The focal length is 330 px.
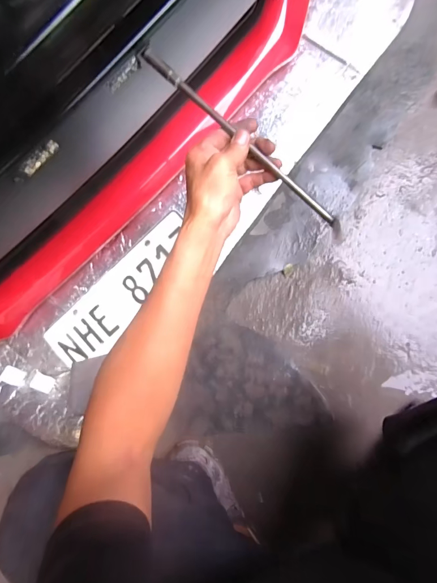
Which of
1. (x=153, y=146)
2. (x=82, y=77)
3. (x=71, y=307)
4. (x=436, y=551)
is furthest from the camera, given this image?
(x=71, y=307)

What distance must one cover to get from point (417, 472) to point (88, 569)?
290mm

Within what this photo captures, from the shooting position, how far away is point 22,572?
29.1 cm

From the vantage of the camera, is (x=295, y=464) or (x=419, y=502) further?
(x=295, y=464)

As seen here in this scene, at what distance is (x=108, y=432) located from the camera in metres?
0.31

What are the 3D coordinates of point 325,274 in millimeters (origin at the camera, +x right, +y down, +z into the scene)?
(213, -33, 669)

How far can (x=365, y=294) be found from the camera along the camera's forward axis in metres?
0.66

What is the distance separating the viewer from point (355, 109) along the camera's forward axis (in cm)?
66.7

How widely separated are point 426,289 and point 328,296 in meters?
0.18

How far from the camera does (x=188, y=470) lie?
1.851ft

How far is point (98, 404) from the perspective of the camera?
0.32 meters

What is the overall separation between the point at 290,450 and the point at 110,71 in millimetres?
666

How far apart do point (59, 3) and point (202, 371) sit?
57.8 cm

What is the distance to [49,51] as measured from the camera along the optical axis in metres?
0.32

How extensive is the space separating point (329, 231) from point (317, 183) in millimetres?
99

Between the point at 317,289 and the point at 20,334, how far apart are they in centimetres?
61.9

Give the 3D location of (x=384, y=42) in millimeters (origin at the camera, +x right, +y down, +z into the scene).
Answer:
(329, -495, 664)

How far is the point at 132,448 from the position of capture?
0.32 meters

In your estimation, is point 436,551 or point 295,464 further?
point 295,464

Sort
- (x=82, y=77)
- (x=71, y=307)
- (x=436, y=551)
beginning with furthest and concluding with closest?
(x=71, y=307) → (x=82, y=77) → (x=436, y=551)

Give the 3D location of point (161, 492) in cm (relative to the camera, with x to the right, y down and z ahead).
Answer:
(-6.6, 23.3, 38.8)

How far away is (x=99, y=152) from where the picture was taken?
48.1cm

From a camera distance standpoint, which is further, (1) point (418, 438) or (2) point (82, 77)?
(2) point (82, 77)
